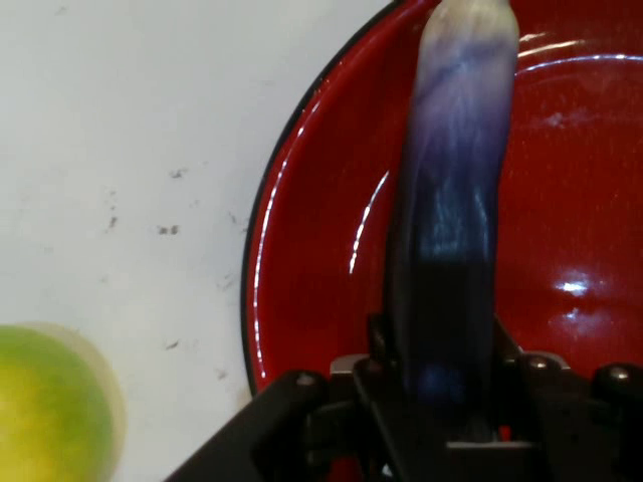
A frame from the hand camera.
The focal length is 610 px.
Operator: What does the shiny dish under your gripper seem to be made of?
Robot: Glazed ceramic or enameled metal
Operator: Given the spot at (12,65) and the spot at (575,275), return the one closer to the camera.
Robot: The spot at (575,275).
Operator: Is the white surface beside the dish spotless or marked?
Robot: It is marked with some small dark scuffs.
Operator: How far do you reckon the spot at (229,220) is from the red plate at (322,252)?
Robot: About 1.8 inches.
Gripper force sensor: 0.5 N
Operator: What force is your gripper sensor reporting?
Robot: 0.5 N
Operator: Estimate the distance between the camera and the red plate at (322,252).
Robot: About 9.2 inches.
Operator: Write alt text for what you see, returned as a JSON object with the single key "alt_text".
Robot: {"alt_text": "A dark gripper and a long purple eggplant over a shiny red dish with a dark rim, with a green and yellow round object on the white surface nearby."}
